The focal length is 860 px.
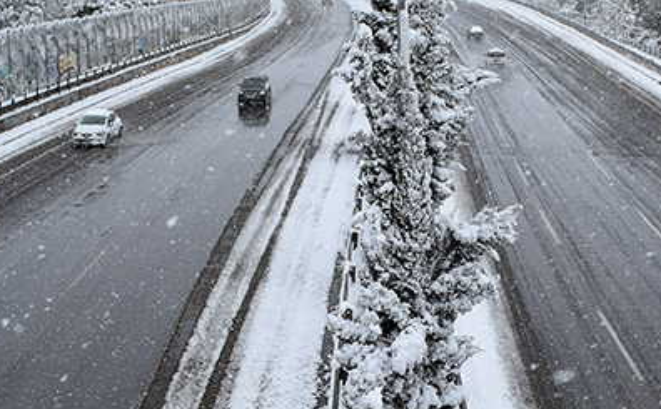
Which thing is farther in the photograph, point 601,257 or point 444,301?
point 601,257

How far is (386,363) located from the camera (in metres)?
9.90

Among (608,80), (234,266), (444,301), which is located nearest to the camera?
(444,301)

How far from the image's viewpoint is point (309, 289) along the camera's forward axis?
1939 cm

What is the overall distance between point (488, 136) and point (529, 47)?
3224 cm

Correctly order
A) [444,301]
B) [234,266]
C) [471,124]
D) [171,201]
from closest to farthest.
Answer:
[444,301], [234,266], [171,201], [471,124]

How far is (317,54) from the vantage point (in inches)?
2579

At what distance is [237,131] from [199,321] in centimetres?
2023

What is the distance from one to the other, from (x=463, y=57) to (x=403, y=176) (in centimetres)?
5266

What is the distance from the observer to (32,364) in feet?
52.4

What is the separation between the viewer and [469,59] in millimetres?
60304

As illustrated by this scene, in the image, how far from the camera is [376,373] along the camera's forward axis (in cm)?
983

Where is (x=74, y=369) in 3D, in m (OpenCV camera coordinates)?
(-4.49, 2.88, 15.77)

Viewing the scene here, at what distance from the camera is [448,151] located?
39.7 feet

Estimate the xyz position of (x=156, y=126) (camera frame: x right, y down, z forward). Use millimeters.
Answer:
(-7663, -3515, 38253)

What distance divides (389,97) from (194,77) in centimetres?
4475

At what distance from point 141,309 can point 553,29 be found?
65.9 m

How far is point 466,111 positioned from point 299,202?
1363 cm

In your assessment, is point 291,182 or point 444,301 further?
point 291,182

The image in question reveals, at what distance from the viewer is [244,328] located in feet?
57.2

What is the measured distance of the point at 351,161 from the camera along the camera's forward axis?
31.2 m

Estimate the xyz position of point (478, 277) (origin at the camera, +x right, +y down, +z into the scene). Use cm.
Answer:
(177, 87, 1025)

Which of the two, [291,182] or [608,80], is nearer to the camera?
[291,182]
